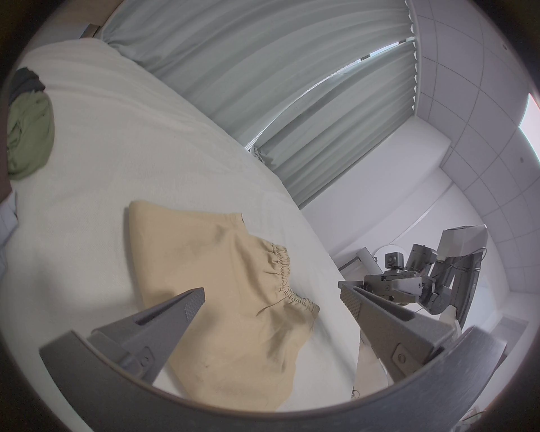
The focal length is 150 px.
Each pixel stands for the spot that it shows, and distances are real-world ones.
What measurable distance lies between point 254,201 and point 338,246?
196.2cm

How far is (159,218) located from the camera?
0.449 feet

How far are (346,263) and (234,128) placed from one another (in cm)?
237.4

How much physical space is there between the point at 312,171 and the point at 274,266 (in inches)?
67.25

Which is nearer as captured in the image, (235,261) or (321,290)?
(235,261)

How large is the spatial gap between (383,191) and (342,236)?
35.10 inches

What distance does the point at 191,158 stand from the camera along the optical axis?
32.4 centimetres

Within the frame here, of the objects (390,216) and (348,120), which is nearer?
(348,120)

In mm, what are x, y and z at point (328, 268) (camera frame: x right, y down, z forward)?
(311, 281, 722)

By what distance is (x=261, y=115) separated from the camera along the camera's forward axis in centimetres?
101.8

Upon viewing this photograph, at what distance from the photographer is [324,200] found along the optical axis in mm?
2105

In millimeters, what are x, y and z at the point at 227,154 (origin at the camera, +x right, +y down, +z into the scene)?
(-191, -274, 607)

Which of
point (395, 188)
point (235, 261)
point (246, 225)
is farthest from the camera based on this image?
point (395, 188)

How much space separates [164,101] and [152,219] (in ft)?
1.965

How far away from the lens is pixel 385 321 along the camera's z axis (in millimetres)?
47

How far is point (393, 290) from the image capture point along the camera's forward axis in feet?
0.600

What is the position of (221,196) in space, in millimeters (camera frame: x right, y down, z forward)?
(-115, -47, 333)

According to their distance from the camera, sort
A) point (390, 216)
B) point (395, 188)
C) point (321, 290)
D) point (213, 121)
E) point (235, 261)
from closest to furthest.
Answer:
point (235, 261) → point (321, 290) → point (213, 121) → point (395, 188) → point (390, 216)

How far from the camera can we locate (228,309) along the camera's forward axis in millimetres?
137

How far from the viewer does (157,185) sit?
0.191m

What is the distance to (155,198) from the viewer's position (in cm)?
17.4

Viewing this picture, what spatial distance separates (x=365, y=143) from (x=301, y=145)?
3.554 ft

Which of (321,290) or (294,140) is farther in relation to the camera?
(294,140)
